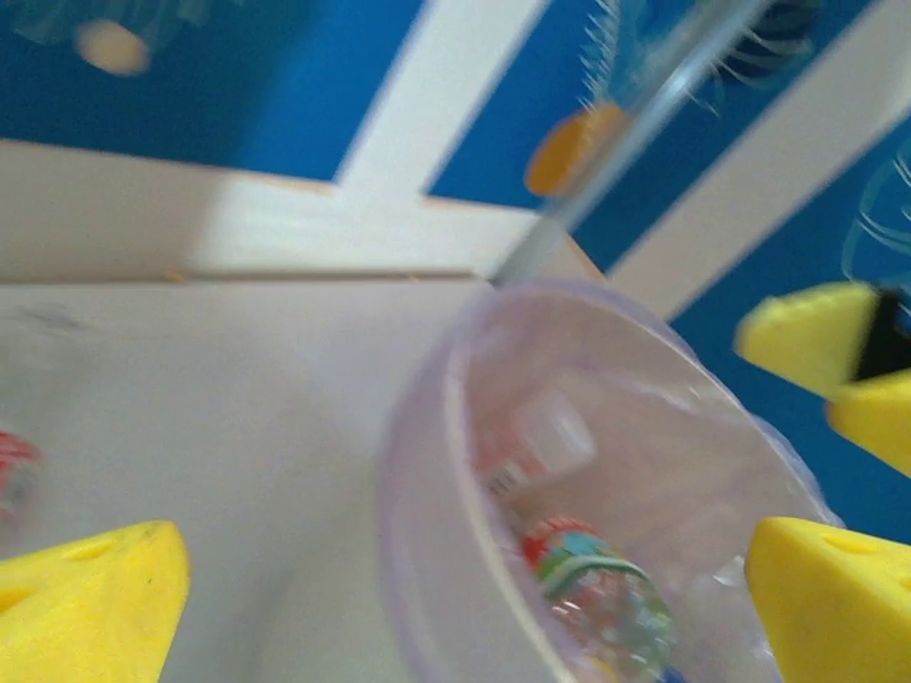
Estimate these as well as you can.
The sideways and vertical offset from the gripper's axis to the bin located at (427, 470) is 1.3 cm to the left and 6.3 cm down.
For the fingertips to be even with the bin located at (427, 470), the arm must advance 9.9 cm.
